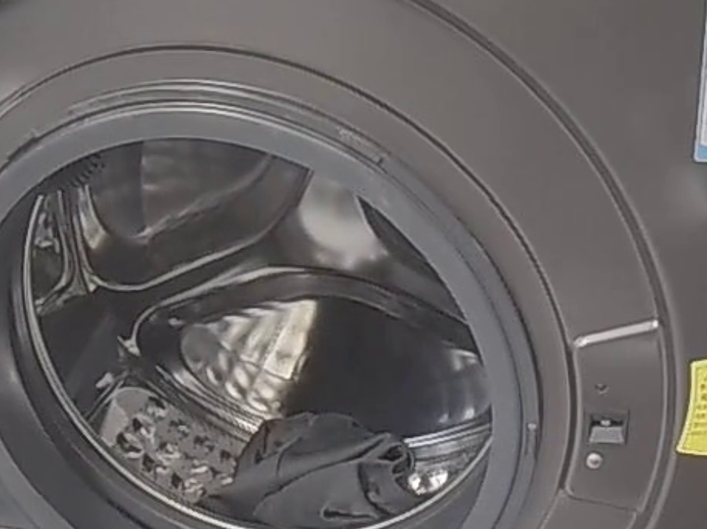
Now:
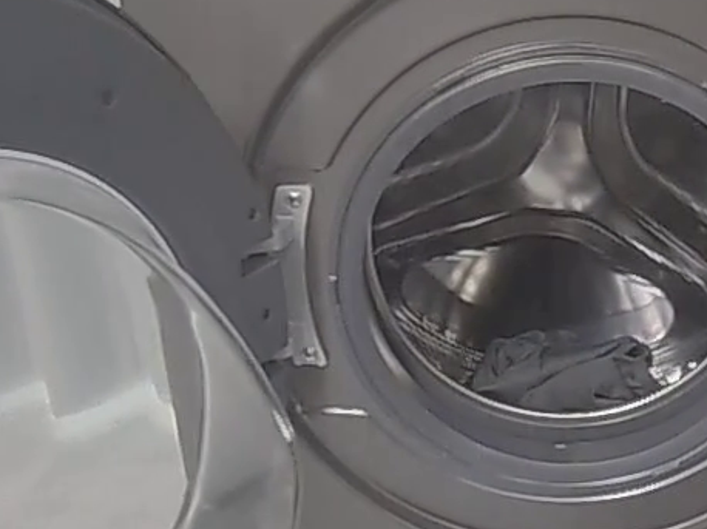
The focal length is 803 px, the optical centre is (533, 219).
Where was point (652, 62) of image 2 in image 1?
[271, 106]
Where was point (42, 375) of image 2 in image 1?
out of view
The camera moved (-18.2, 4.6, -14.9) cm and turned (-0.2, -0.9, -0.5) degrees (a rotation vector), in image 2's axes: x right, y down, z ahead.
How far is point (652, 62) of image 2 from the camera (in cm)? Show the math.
Match in image 1: (271, 106)
Lens distortion: too large to triangulate
Estimated depth ≈ 49.0 cm
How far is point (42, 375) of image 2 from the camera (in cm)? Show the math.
Match in image 1: out of view, so can't triangulate
Estimated depth ≈ 109.7 cm
